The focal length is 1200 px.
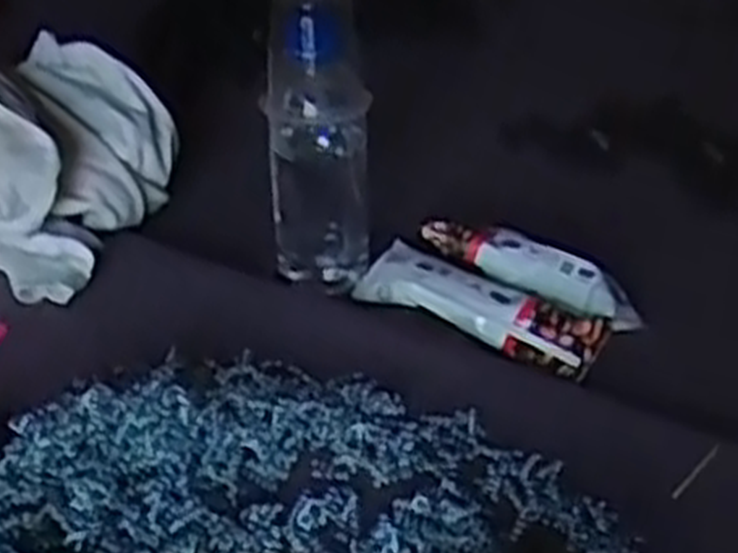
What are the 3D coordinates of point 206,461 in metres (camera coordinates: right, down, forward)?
(-0.079, 0.090, 0.582)

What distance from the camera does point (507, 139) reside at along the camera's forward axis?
3.188ft

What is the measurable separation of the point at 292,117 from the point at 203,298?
0.390 ft

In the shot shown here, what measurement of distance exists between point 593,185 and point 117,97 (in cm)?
35.5

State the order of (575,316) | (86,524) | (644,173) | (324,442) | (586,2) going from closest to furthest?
(86,524), (324,442), (575,316), (644,173), (586,2)

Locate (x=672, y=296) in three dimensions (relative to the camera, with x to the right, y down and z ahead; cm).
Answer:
(24.2, 1.6, 95.4)

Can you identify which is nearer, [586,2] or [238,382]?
[238,382]

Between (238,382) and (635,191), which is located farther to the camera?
(635,191)

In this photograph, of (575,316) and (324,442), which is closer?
(324,442)

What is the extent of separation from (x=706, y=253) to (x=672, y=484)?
35.1 cm

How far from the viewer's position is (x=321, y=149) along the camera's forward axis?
2.423 ft

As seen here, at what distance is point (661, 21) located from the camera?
1.26m

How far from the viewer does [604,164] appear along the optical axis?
0.88m

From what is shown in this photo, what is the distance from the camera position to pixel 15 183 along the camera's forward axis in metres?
0.70

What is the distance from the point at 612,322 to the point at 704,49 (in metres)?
0.69

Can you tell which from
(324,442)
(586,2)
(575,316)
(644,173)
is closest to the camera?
(324,442)

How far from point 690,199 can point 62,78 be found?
450 mm

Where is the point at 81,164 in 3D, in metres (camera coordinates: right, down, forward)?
(-0.181, -0.071, 0.754)

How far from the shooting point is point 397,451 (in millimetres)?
602

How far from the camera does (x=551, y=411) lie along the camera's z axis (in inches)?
24.60

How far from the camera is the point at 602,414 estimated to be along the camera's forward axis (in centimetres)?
62.7

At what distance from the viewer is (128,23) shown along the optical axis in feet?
4.11

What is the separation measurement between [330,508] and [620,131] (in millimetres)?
420
